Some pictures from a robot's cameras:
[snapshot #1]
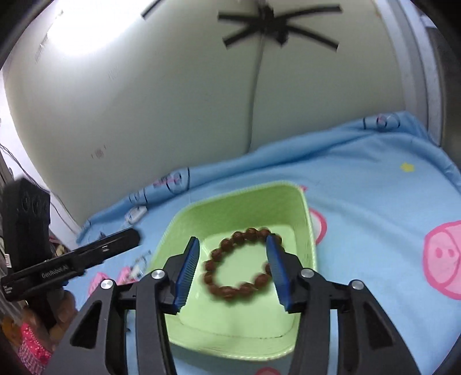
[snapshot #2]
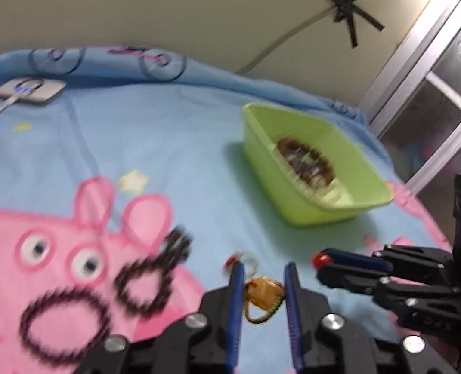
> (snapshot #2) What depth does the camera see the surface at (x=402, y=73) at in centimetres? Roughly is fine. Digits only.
55
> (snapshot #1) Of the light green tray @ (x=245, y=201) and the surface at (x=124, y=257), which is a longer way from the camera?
surface at (x=124, y=257)
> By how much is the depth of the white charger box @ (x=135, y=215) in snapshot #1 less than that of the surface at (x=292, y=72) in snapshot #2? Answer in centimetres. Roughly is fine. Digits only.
7
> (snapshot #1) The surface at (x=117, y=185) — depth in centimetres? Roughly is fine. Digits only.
45
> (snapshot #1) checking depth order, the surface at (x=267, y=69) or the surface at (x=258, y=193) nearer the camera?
surface at (x=258, y=193)
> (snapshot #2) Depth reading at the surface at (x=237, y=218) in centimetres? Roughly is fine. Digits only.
24
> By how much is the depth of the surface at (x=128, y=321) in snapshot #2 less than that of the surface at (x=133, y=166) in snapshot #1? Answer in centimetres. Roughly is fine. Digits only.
26
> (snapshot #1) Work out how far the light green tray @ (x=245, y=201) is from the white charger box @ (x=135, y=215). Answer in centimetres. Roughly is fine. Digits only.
35
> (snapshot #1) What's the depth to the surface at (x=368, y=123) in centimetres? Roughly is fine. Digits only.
23
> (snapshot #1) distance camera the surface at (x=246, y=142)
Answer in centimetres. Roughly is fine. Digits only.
34
